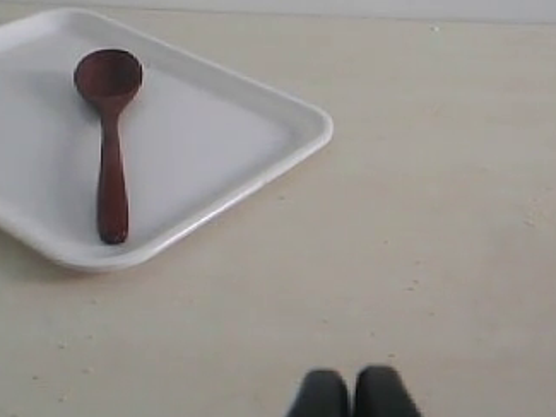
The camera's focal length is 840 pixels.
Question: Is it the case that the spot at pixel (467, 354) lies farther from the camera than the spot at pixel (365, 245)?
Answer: no

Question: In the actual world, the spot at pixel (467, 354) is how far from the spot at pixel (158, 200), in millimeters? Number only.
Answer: 186

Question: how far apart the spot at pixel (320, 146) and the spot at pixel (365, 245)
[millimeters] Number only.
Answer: 88

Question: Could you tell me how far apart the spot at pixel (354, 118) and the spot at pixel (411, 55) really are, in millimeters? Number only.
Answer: 109

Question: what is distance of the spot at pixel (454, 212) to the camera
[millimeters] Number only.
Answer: 455

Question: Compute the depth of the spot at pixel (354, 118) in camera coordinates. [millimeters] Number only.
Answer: 535

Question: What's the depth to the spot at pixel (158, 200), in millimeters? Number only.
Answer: 457

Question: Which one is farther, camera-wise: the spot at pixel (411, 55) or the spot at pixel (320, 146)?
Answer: spot at pixel (411, 55)

